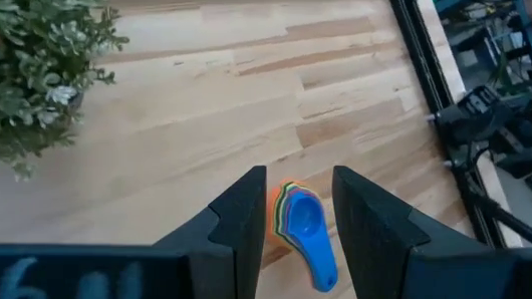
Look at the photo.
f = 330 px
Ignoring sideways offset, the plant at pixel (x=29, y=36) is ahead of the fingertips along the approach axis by 9.9 centimetres.
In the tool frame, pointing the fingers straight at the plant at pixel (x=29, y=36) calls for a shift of 15.5 centimetres left and 4.0 centimetres up.
